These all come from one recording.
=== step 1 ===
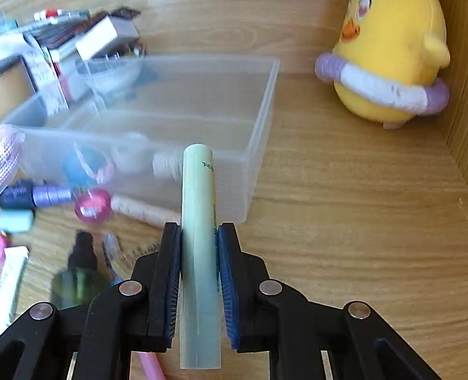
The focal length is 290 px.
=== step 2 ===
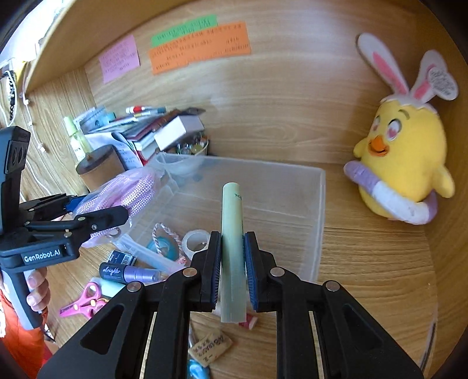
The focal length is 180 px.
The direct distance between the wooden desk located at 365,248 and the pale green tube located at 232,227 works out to 190 mm.
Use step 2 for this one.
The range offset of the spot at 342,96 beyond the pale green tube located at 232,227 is 103 mm.
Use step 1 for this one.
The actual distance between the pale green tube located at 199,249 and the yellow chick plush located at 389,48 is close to 248 mm.
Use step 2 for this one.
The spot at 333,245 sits 196 mm from the camera.
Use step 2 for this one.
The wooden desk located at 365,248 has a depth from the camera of 178 mm.
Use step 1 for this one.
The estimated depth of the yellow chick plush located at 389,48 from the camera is 221 mm.
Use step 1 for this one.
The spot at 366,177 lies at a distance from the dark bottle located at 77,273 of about 248 mm.
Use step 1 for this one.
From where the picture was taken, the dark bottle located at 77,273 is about 155 mm away.
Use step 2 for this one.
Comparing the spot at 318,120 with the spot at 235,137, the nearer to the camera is the spot at 318,120.
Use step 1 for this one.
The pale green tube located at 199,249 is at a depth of 114 mm.
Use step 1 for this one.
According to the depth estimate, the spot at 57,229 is 225 mm from the camera.
